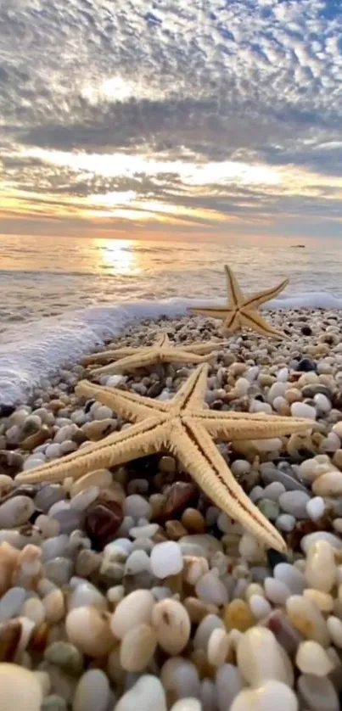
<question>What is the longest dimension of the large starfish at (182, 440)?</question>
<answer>0.136 m end to end.</answer>
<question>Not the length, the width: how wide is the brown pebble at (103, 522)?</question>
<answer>It's about 0.015 m across.</answer>
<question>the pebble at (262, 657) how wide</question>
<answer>0.016 m wide.</answer>
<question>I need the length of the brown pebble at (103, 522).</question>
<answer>I'd guess 0.021 m.</answer>
